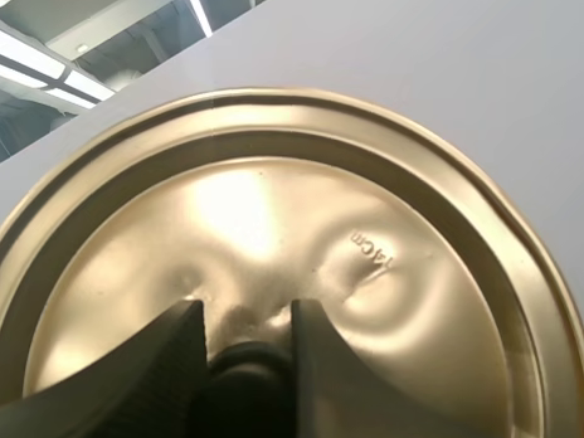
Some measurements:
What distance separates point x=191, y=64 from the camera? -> Approximately 35.8 centimetres.
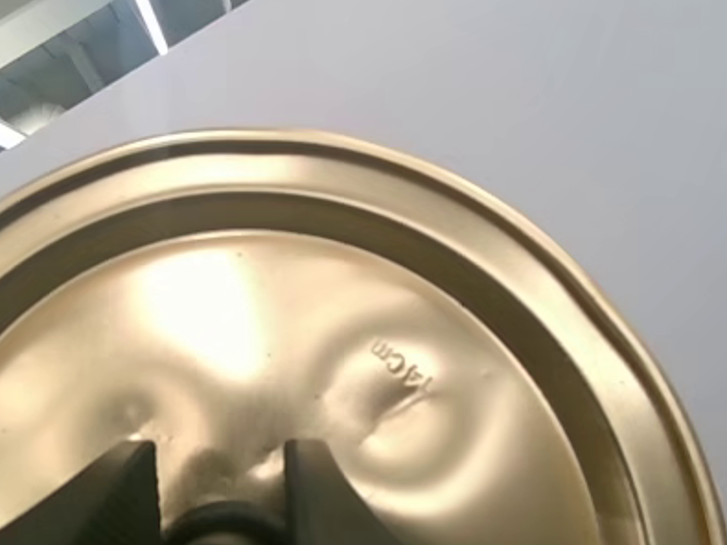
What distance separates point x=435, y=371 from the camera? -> Approximately 14.2 centimetres.
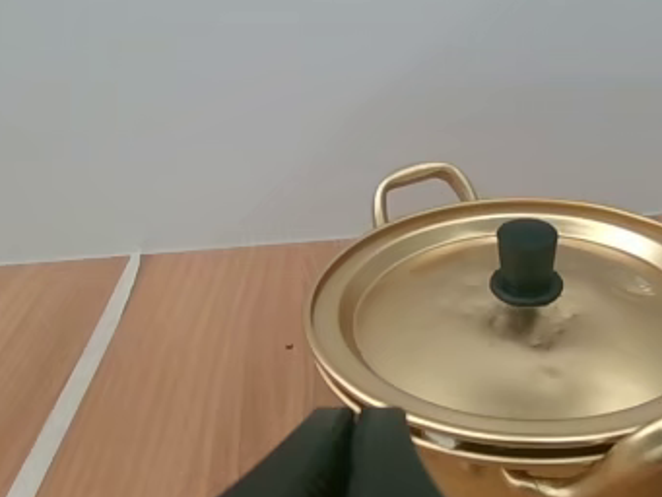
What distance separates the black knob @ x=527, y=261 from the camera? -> Approximately 27.0 centimetres.
